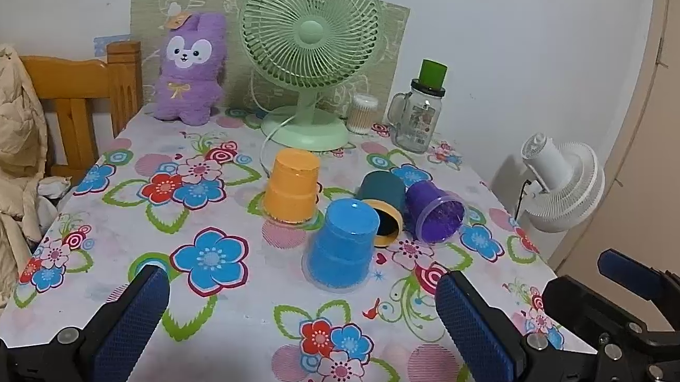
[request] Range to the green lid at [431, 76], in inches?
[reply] The camera is 22.3 inches from the green lid at [431, 76].
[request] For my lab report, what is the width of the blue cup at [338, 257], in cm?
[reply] 6.1 centimetres wide.
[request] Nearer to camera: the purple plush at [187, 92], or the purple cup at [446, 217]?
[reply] It's the purple cup.
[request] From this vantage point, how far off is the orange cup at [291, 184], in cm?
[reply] The camera is 36.8 centimetres from the orange cup at [291, 184].
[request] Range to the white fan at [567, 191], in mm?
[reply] The camera is 638 millimetres from the white fan at [567, 191].
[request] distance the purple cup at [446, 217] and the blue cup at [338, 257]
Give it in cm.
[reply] 20.7 centimetres or so.
